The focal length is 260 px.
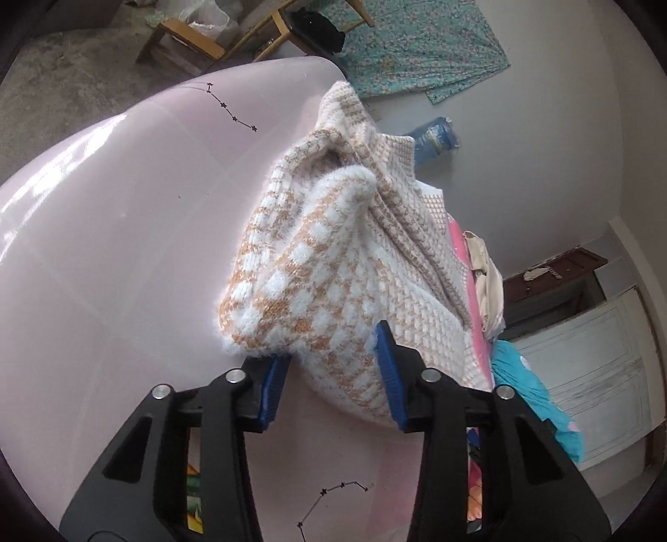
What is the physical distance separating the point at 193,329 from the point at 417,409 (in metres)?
0.090

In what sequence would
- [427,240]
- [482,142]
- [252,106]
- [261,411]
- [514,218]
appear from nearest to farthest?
[261,411] < [252,106] < [427,240] < [482,142] < [514,218]

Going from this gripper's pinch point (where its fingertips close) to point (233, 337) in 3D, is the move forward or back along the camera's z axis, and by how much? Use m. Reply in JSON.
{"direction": "back", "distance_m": 0.041}

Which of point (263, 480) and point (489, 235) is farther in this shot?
point (489, 235)

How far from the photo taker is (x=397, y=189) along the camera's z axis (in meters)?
0.270

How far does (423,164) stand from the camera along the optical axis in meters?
1.696

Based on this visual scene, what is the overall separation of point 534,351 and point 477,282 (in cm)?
236.2

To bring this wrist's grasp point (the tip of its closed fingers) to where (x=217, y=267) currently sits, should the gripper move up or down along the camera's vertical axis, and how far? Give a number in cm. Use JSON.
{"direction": "up", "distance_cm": 3.4}

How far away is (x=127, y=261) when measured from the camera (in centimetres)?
7.7

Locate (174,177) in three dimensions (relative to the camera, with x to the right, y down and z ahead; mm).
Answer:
(-79, -43, 102)

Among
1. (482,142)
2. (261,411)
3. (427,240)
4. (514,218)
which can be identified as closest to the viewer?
(261,411)

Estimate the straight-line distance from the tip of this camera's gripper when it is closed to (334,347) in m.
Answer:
0.022

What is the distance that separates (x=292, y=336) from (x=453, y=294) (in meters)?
0.322

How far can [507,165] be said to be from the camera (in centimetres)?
170.2

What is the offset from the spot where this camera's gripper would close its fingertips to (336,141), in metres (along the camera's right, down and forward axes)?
(0.001, -0.139, 0.068)

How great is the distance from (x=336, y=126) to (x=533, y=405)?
3.234ft

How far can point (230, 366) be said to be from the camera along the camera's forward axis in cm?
10.0

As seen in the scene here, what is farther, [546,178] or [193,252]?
[546,178]

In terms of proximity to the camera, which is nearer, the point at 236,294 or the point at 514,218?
the point at 236,294

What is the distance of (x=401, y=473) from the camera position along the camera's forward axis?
170 millimetres

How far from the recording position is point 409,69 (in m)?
1.289

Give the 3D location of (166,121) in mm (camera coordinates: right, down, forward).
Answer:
(-93, -79, 101)

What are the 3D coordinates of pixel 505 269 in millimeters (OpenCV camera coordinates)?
(2068, 43, 2643)

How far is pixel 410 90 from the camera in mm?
1389

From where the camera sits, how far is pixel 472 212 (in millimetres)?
2137

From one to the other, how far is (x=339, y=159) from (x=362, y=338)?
0.157 meters

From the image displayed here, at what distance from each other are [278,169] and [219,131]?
0.154 ft
